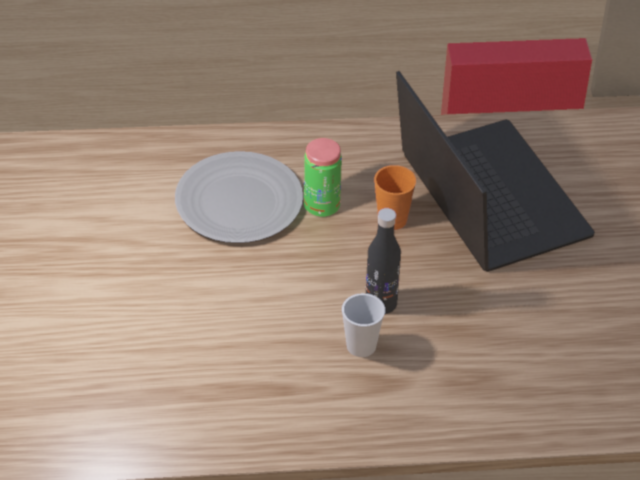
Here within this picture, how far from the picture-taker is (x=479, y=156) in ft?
10.758

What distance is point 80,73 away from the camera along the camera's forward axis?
15.962 feet

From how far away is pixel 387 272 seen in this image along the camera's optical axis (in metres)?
2.924

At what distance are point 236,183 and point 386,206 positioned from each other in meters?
0.319

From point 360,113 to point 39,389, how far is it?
2.080 m

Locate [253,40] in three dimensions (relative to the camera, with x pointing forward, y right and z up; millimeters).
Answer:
(4981, -201, 603)

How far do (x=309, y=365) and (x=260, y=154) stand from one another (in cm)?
52.8

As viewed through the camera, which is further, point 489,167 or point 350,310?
point 489,167

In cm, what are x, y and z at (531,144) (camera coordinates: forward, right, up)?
(332.4, 42.7, 19.3)

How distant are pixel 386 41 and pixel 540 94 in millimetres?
729

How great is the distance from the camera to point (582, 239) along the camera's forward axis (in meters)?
3.136

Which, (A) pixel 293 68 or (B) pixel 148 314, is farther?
(A) pixel 293 68

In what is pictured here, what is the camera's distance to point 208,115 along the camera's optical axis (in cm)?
474.8

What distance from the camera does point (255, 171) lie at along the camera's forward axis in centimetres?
324.6

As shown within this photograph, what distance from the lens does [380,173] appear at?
311.3cm

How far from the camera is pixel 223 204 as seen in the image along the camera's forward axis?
318.8cm

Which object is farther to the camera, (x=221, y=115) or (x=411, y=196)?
(x=221, y=115)

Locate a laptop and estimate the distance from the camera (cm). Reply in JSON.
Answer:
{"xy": [509, 181], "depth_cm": 323.3}
